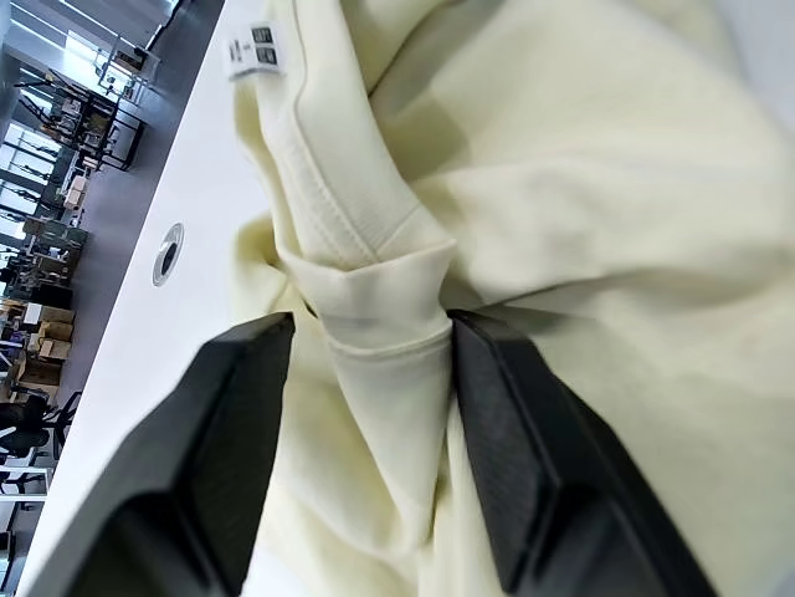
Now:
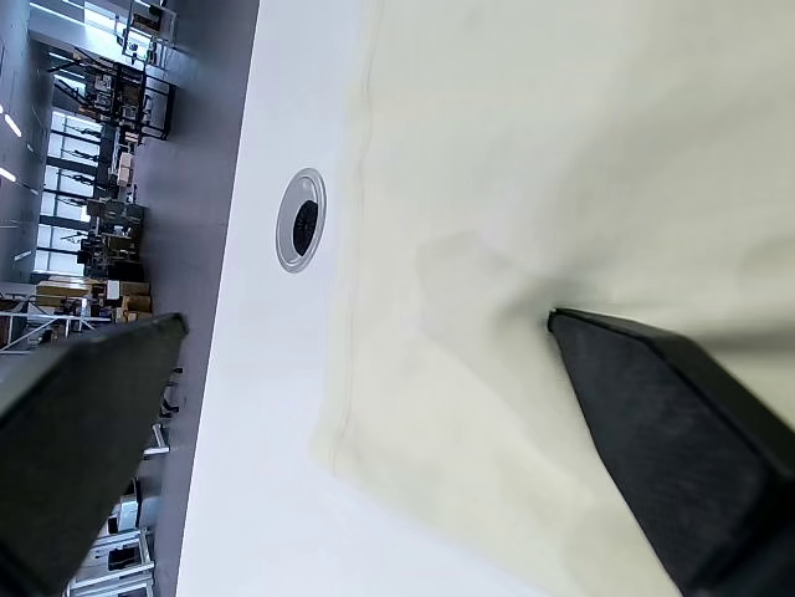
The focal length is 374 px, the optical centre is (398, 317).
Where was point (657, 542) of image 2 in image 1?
on the gripper
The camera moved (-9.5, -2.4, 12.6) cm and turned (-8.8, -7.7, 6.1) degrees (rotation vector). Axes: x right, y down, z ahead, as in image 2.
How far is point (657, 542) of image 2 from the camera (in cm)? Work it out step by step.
Same point in image 1: it moves with the camera, so can't triangulate
Depth ≈ 6.1 cm
